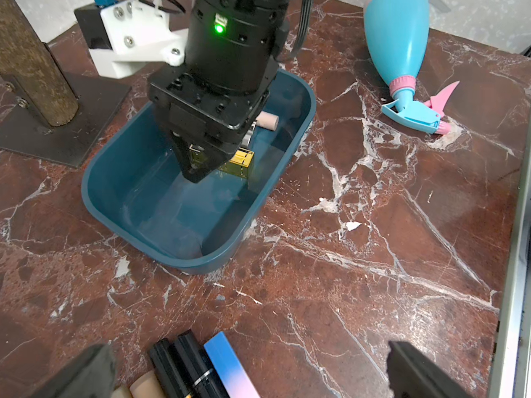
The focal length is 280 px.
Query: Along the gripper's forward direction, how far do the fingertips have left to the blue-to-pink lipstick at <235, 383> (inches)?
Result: 3.1in or so.
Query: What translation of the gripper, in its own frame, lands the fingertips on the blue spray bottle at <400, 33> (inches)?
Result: It's 8.0in to the right, 3.9in up and 14.4in forward.
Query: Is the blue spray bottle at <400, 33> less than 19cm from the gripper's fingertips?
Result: no
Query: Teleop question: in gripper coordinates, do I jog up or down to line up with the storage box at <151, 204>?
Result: For pointing at the storage box at <151, 204>, the required vertical shift in gripper coordinates is down.
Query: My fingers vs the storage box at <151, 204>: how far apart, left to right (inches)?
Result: Maybe 4.3in to the left.
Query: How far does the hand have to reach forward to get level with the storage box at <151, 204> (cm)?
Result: Around 22.3cm to go.
